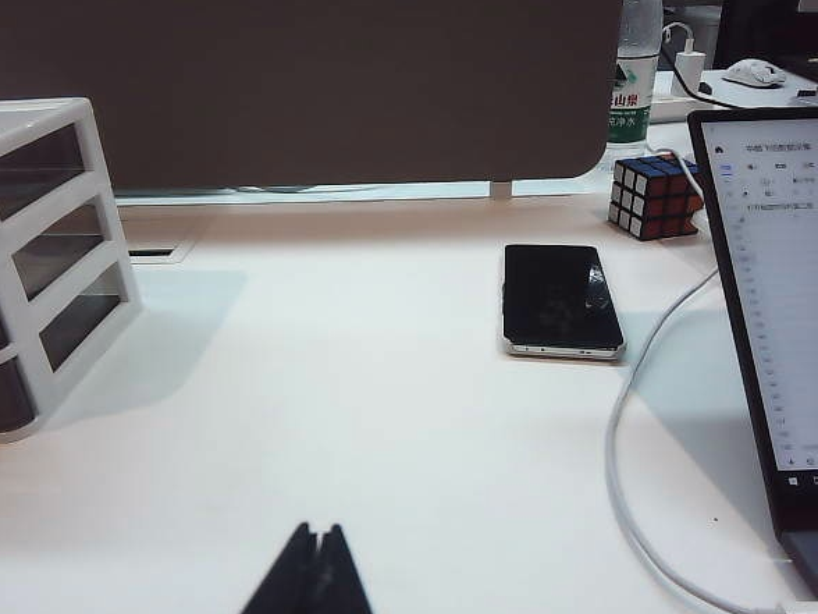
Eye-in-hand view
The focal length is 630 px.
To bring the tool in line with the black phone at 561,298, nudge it right.
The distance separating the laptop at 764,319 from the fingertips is twenty-six centimetres.
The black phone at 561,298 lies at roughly forty-five centimetres from the camera.
